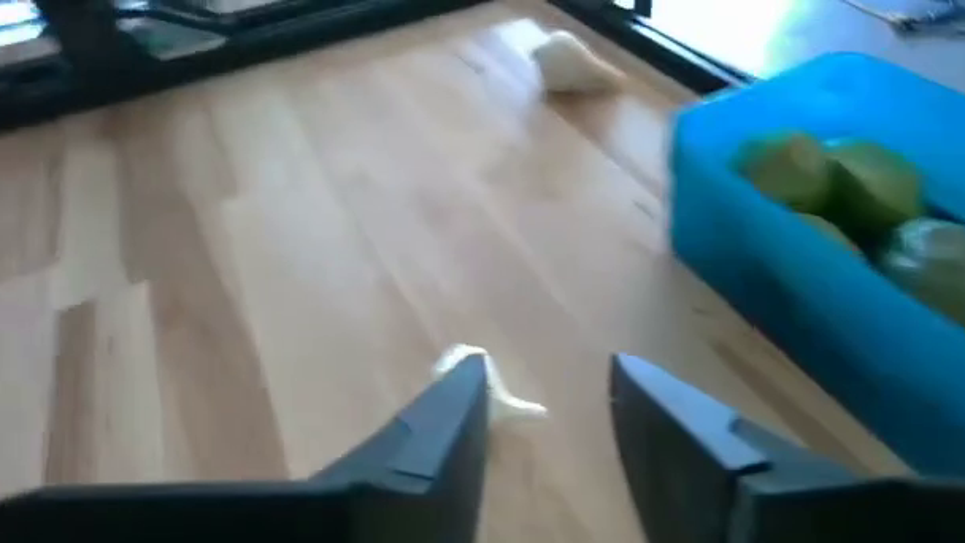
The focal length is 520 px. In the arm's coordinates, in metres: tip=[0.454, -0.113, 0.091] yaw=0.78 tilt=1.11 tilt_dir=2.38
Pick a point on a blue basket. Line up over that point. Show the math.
Blue basket: at (900, 364)
Where the gripper would land: (555, 527)
Offset right in the image ~ 0.114 m
Offset up in the image ~ 0.034 m
Image right, in the arm's axes = (cos(yaw), sin(yaw)) = (cos(0.78), sin(0.78)) = (0.711, 0.703)
Image up, in the arm's axes = (-sin(yaw), cos(yaw)) = (-0.703, 0.711)
Move = offset right * image right + offset up * image up = 0.114 * (0.711, 0.703) + 0.034 * (-0.703, 0.711) = (0.057, 0.104) m
Goal = tip + move = (0.454, -0.113) + (0.057, 0.104) = (0.511, -0.009) m
Distance to move = sqrt(0.057**2 + 0.104**2) = 0.119 m
Lined up before moving (within 0.02 m)? 0.119 >= 0.02, so no
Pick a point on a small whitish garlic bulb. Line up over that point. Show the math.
Small whitish garlic bulb: at (575, 72)
Where the gripper would land: (555, 527)
Offset right in the image ~ 0.029 m
Offset up in the image ~ 0.285 m
Image right, in the arm's axes = (cos(yaw), sin(yaw)) = (cos(0.78), sin(0.78)) = (0.711, 0.703)
Image up, in the arm's axes = (-sin(yaw), cos(yaw)) = (-0.703, 0.711)
Move = offset right * image right + offset up * image up = 0.029 * (0.711, 0.703) + 0.285 * (-0.703, 0.711) = (-0.180, 0.223) m
Goal = tip + move = (0.454, -0.113) + (-0.180, 0.223) = (0.274, 0.110) m
Distance to move = sqrt((-0.180)**2 + 0.223**2) = 0.287 m
Lined up before moving (within 0.02 m)? 0.287 >= 0.02, so no
